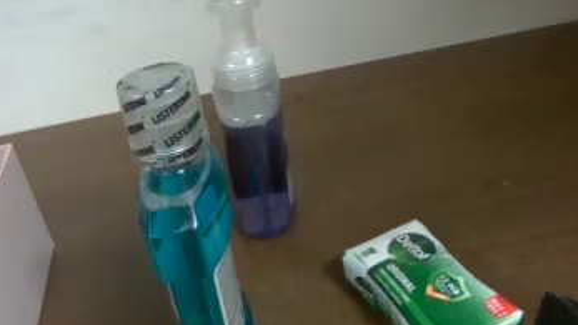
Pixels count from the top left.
<question>Figure out the depth difference between pixel (82, 145) and the closer pixel (257, 89)
a: 21.5 cm
b: 34.7 cm</question>
<answer>a</answer>
<question>How far is pixel (114, 52) from me, looking through this camera?
a: 57.8 cm
b: 39.1 cm
c: 26.5 cm
d: 85.4 cm</question>
<answer>a</answer>
<question>Find the depth of pixel (475, 87).
a: 146.7 cm
b: 90.3 cm
c: 55.6 cm
d: 238.2 cm</question>
<answer>c</answer>
